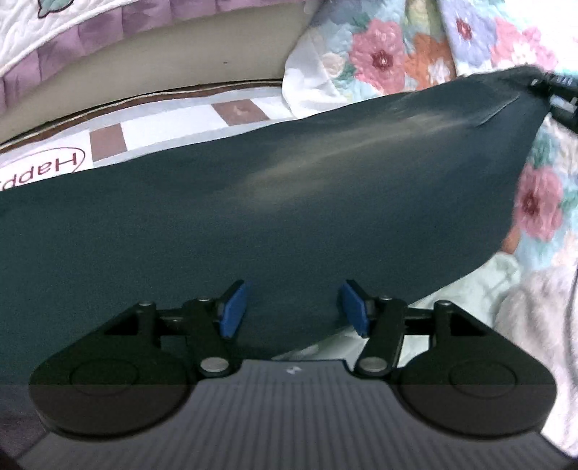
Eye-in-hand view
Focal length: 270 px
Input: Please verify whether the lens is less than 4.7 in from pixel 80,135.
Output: No.
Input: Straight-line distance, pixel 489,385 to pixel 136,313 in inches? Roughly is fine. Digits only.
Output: 4
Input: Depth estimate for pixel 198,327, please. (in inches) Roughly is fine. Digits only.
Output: 3
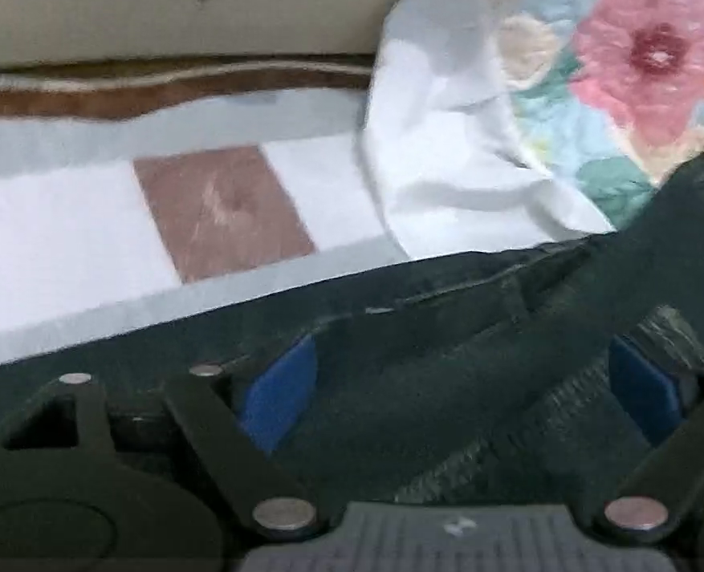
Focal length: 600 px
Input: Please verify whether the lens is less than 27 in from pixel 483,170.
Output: Yes.
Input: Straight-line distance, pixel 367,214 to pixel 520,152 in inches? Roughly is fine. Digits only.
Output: 5
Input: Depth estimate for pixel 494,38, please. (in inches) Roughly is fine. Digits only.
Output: 13
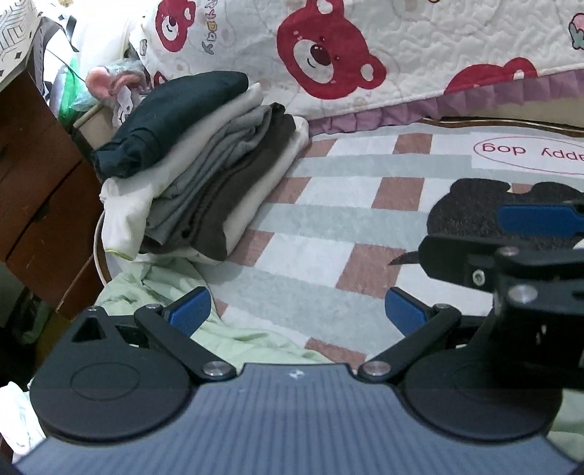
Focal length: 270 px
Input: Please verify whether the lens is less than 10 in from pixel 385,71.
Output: No.
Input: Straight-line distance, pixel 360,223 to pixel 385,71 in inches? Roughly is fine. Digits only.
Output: 13
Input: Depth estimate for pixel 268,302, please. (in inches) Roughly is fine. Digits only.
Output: 14
